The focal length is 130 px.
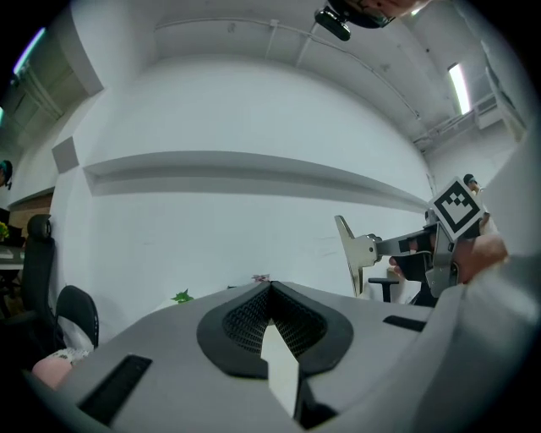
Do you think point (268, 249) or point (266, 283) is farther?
point (268, 249)

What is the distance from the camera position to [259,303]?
0.087m

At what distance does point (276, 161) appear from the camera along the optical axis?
0.672 meters

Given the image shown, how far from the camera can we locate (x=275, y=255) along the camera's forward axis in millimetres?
688

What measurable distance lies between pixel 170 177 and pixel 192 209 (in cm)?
25.7

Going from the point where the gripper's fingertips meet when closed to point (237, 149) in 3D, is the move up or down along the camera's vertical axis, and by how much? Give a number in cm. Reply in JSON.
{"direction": "up", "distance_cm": 38.9}

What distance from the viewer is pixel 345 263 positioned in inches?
31.53

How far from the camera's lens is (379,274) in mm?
880

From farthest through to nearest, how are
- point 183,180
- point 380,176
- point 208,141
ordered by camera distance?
point 380,176 → point 183,180 → point 208,141

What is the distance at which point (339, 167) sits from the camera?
0.723 metres

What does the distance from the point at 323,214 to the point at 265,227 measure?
40.8 centimetres

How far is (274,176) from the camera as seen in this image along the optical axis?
2.568ft

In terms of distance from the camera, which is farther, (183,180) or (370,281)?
(370,281)

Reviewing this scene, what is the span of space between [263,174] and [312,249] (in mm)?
552

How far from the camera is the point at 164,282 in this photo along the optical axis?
0.510 metres

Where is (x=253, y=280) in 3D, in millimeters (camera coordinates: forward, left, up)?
(631, 91, -334)

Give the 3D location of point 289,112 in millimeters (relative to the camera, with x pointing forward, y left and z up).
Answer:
(719, -131, 719)

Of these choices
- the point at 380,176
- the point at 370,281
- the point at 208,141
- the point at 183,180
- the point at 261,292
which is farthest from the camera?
the point at 380,176

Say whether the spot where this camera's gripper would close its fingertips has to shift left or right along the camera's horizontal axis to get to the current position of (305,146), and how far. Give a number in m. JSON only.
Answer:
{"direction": "right", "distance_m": 0.200}

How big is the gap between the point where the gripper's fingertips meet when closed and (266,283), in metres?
0.015

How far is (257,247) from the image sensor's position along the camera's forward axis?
2.207 ft

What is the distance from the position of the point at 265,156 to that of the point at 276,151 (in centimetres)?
6.9

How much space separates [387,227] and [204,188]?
161.2 centimetres

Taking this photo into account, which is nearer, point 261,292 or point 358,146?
point 261,292

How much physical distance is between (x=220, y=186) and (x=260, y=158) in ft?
0.904

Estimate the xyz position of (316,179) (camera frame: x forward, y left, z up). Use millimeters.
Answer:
(866, -332, 271)

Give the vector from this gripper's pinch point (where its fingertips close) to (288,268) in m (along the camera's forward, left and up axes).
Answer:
(0.583, -0.096, -0.239)
